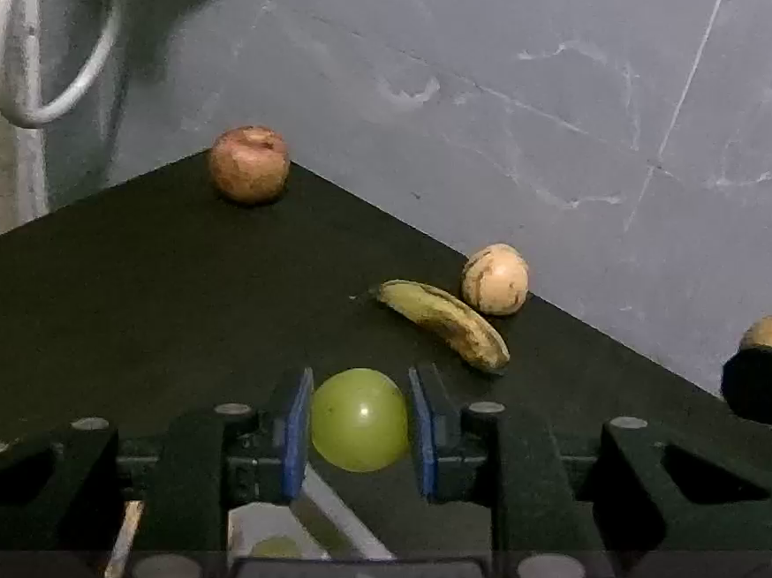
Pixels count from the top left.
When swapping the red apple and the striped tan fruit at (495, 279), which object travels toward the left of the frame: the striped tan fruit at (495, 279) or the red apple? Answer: the striped tan fruit
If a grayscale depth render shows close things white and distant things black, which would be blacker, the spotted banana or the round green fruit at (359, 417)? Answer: the spotted banana
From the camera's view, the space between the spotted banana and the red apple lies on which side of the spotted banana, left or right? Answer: left
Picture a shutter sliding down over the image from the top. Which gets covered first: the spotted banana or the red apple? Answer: the red apple
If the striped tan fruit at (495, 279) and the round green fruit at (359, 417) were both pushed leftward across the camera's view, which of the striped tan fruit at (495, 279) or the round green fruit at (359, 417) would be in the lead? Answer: the round green fruit
